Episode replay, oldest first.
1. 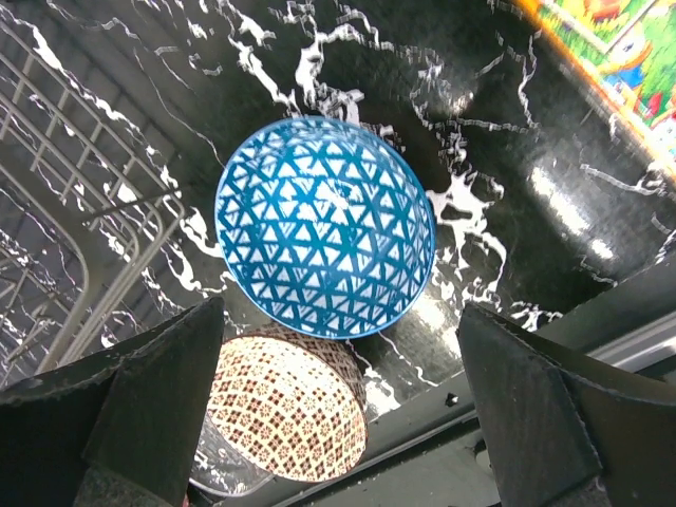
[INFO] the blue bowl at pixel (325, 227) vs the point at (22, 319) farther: The point at (22, 319)
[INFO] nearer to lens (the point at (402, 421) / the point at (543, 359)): The point at (543, 359)
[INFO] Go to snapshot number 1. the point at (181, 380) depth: 11 cm
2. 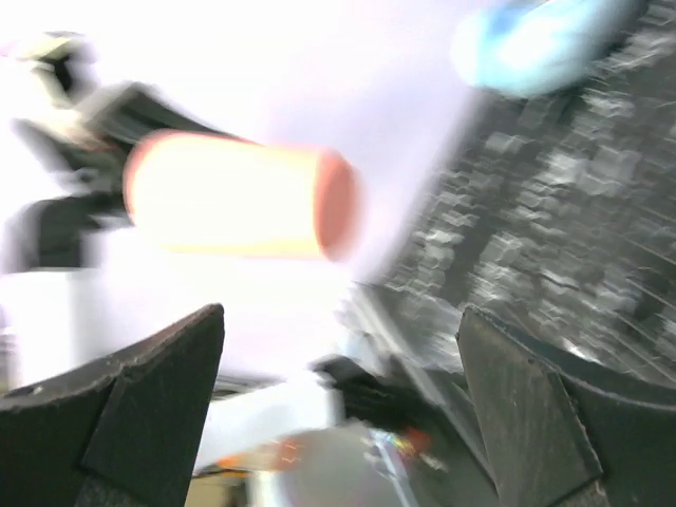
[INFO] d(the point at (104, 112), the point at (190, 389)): 29 cm
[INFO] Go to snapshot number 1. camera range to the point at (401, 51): 22 cm
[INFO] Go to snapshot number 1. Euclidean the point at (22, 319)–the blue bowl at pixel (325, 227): 36 cm
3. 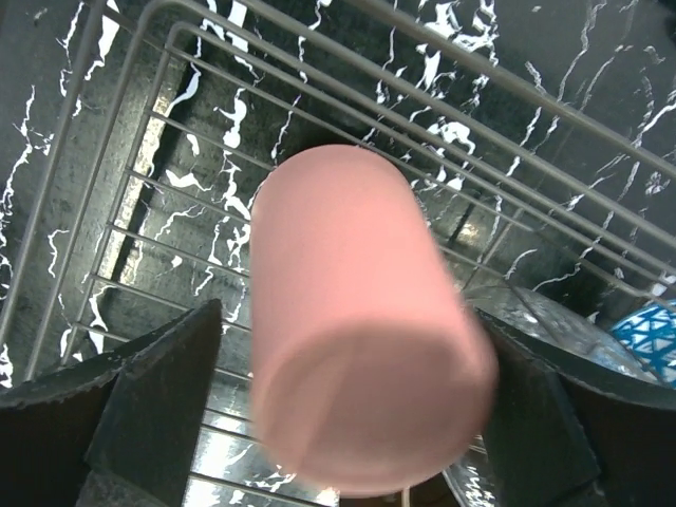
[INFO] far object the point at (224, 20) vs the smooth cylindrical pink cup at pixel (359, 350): The point at (224, 20)
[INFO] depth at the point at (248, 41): 20 cm
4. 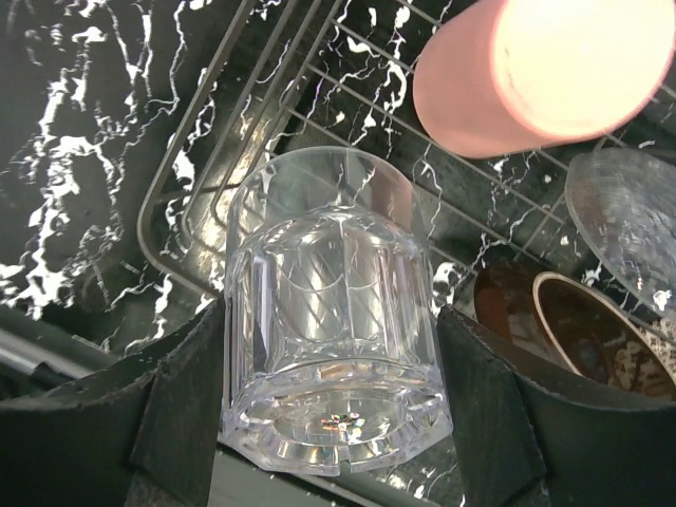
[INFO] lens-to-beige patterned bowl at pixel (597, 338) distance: 27 cm
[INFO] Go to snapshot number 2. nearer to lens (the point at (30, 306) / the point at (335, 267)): The point at (30, 306)
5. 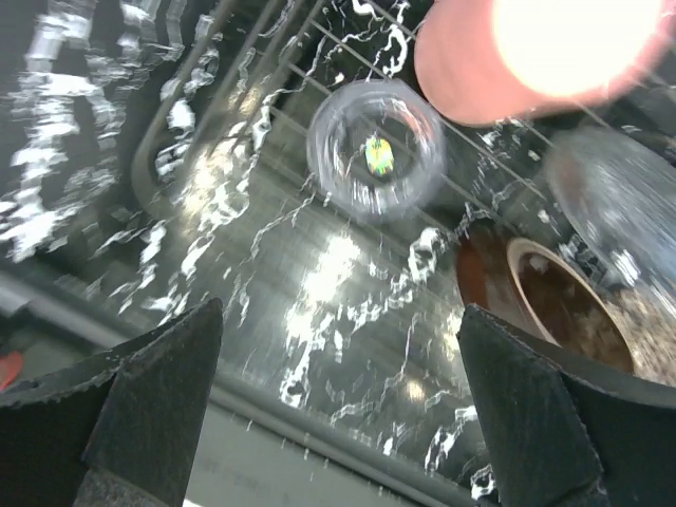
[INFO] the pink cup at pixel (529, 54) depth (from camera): 15 cm
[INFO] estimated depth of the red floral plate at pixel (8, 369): 37 cm
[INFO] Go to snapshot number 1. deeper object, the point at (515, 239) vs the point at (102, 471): The point at (515, 239)
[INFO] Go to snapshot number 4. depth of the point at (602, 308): 27 cm
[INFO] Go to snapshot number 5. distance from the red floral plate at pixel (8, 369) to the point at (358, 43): 41 cm
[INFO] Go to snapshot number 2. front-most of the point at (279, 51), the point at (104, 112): The point at (104, 112)
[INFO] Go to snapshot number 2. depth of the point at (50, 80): 31 cm
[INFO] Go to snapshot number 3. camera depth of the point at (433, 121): 23 cm
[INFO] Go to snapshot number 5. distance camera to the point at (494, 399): 11 cm
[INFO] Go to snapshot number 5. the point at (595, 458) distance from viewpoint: 7 cm
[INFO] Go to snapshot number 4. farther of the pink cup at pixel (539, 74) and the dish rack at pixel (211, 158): The dish rack
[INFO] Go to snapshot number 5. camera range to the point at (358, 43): 29 cm
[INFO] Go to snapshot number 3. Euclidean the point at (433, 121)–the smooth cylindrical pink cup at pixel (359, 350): 17 cm
